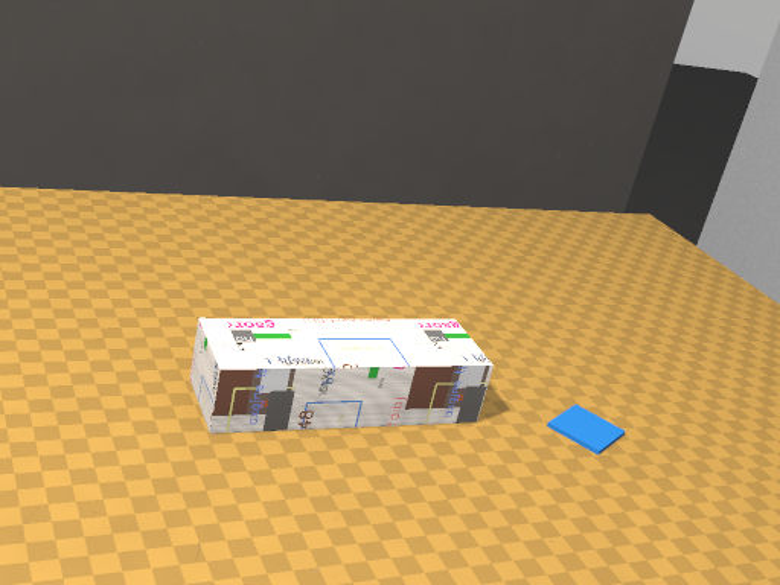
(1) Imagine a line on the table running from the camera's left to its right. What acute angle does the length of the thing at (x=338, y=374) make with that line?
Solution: 22 degrees
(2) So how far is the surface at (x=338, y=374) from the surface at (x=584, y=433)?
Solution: 210 millimeters
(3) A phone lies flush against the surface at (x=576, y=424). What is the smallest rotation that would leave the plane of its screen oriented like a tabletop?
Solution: 0 degrees
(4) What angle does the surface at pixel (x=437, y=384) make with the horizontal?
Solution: 90 degrees
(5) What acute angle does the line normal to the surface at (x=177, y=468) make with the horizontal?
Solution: 90 degrees
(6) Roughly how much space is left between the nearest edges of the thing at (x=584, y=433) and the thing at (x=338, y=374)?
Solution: 59 millimeters
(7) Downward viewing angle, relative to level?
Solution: 25 degrees
